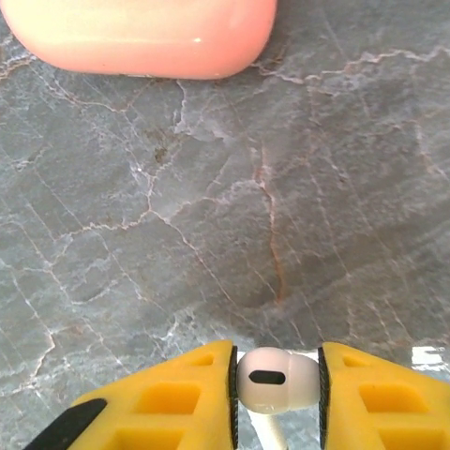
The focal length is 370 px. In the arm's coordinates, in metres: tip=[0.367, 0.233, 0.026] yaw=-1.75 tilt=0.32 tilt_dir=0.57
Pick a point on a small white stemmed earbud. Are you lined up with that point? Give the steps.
Small white stemmed earbud: pixel (275, 377)
Going straight down, the gripper lands at: (281, 359)
Offset right in the image ~ 0.001 m
Offset up in the image ~ 0.001 m
Image right, in the arm's axes = (cos(yaw), sin(yaw)) = (cos(-1.75), sin(-1.75)) = (-0.178, -0.984)
Image up, in the arm's axes = (-sin(yaw), cos(yaw)) = (0.984, -0.178)
Move = offset right * image right + offset up * image up = 0.001 * (-0.178, -0.984) + 0.001 * (0.984, -0.178) = (0.001, -0.001) m
Goal = tip + move = (0.367, 0.233) + (0.001, -0.001) = (0.368, 0.232) m
Distance to move = sqrt(0.001**2 + (-0.001)**2) = 0.001 m
Lined up (within 0.02 m)? 0.001 < 0.02, so yes
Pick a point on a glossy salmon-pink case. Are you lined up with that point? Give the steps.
Glossy salmon-pink case: pixel (141, 33)
Going straight down, the gripper lands at: (281, 359)
Offset right in the image ~ -0.026 m
Offset up in the image ~ 0.076 m
Image right, in the arm's axes = (cos(yaw), sin(yaw)) = (cos(-1.75), sin(-1.75)) = (-0.178, -0.984)
Image up, in the arm's axes = (-sin(yaw), cos(yaw)) = (0.984, -0.178)
Move = offset right * image right + offset up * image up = -0.026 * (-0.178, -0.984) + 0.076 * (0.984, -0.178) = (0.079, 0.012) m
Goal = tip + move = (0.367, 0.233) + (0.079, 0.012) = (0.446, 0.245) m
Distance to move = sqrt(0.079**2 + 0.012**2) = 0.080 m
Lined up (within 0.02 m)? 0.080 >= 0.02, so no
